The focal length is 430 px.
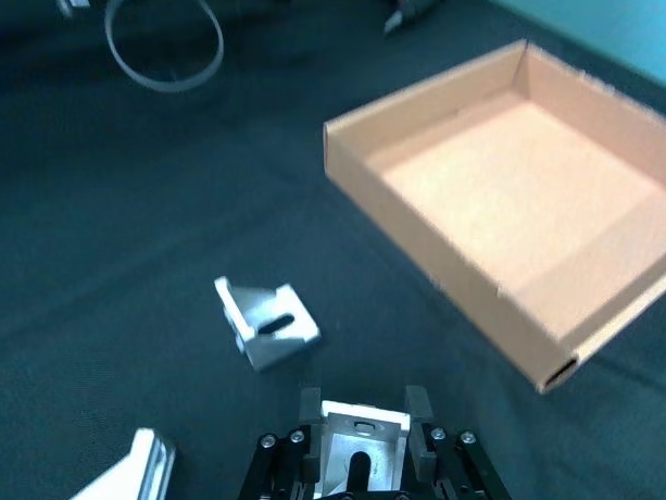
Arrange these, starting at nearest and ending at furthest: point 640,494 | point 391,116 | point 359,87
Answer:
1. point 640,494
2. point 391,116
3. point 359,87

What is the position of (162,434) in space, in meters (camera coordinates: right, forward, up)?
(-0.082, 0.202, -0.088)

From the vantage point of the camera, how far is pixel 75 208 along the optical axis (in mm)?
286

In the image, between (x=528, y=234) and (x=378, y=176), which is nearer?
(x=378, y=176)

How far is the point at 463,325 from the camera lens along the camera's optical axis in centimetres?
24.4

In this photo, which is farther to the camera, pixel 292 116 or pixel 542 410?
pixel 292 116

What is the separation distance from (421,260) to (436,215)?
0.044 metres

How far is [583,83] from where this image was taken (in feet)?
1.074

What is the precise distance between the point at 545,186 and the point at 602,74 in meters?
0.180

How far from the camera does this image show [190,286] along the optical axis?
0.252 meters

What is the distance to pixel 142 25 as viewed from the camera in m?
0.428

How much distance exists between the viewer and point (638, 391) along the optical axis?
0.223 m

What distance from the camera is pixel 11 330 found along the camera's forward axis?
0.232m

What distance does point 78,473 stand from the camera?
0.629 feet

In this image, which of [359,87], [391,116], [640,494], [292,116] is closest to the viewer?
[640,494]

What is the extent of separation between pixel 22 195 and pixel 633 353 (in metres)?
0.398

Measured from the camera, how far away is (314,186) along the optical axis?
0.305 m

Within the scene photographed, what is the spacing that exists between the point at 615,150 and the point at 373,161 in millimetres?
189

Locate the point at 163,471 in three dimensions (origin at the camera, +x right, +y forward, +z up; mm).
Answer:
(-72, 180, -95)

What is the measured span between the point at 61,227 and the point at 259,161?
13.9 centimetres

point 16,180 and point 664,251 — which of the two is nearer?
point 664,251

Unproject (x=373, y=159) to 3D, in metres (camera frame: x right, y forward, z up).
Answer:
(0.030, 0.321, 0.068)

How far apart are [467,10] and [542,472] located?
46.4 centimetres
